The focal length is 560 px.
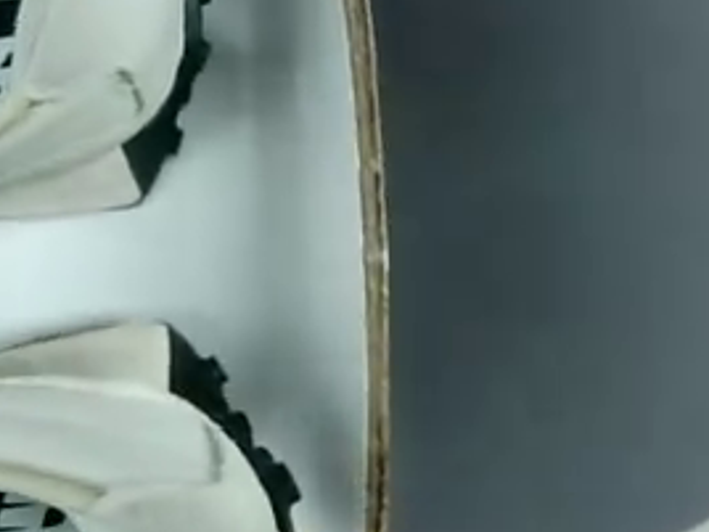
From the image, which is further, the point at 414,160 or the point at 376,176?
the point at 414,160

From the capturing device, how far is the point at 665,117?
28.4cm

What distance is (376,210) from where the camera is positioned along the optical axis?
11.6cm

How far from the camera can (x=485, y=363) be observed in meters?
0.25

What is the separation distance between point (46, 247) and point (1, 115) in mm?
99

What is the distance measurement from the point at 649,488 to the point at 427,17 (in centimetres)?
30.3

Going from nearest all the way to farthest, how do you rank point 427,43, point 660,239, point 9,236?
point 9,236 → point 427,43 → point 660,239

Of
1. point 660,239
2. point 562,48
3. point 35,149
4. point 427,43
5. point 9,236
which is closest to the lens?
point 35,149

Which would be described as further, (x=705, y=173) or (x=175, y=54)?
(x=705, y=173)

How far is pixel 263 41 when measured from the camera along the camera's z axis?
0.645 feet

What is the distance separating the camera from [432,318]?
0.776 feet

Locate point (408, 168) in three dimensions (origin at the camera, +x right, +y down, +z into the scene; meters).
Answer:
(0.023, -0.040, 0.228)

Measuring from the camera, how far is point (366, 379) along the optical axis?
0.397ft

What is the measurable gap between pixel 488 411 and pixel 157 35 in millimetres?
212

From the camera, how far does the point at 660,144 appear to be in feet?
0.93

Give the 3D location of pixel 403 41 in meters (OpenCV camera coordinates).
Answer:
(0.023, -0.095, 0.224)

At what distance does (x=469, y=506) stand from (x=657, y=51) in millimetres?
276

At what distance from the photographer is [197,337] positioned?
0.648 ft

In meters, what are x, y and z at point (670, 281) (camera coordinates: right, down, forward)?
(0.187, 0.004, 0.293)

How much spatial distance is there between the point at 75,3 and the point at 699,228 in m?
0.34

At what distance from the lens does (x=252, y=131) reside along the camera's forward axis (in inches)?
7.88

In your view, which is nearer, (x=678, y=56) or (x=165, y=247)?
(x=165, y=247)

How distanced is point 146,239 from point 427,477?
16.1 cm
